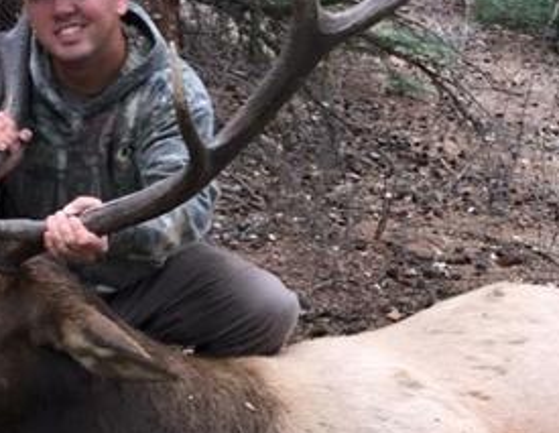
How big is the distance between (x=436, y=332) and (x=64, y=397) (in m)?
1.49

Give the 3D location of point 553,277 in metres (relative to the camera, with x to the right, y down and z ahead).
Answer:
(1.50, 0.33, 7.11)

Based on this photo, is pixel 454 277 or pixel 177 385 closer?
pixel 177 385

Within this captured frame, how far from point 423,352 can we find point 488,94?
6914 millimetres

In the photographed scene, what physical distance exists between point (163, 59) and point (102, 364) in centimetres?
115

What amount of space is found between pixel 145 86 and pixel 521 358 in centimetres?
164

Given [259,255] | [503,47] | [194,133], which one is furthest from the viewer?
[503,47]

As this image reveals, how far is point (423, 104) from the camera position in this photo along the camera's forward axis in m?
10.0

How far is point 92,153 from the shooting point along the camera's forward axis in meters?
4.48

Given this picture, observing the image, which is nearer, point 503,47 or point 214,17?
point 214,17

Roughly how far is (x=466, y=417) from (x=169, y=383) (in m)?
1.00

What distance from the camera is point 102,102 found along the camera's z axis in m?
4.46

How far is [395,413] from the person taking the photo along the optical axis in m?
4.28

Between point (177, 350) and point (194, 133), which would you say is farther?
point (177, 350)

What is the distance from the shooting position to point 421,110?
32.8 feet

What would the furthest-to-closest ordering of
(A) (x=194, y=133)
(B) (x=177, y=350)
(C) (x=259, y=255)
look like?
(C) (x=259, y=255) > (B) (x=177, y=350) > (A) (x=194, y=133)

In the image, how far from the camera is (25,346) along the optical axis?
13.1 feet

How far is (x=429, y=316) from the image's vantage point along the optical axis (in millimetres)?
5040

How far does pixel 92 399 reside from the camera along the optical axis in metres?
4.09

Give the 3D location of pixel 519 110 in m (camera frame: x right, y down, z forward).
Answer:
(2.00, -0.89, 10.95)

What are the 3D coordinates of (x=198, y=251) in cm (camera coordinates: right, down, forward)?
(-29, 12, 466)

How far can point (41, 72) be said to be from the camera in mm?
4509

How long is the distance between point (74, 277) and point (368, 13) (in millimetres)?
1218
